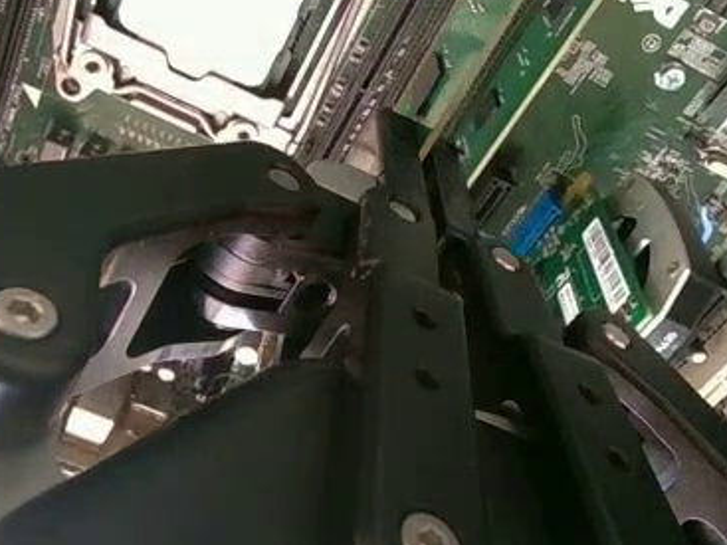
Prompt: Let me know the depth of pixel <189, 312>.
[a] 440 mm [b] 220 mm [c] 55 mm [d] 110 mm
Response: d

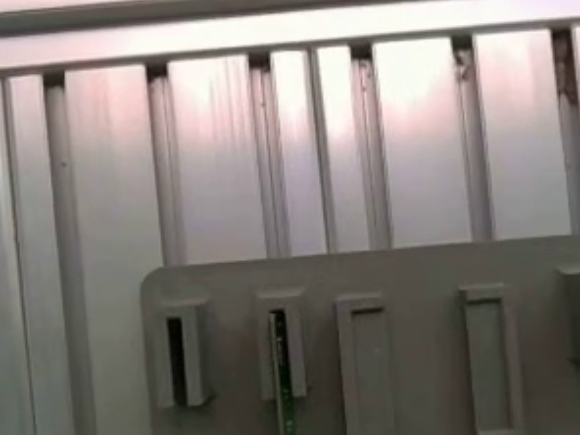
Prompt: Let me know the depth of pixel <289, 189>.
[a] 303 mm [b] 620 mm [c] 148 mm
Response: a

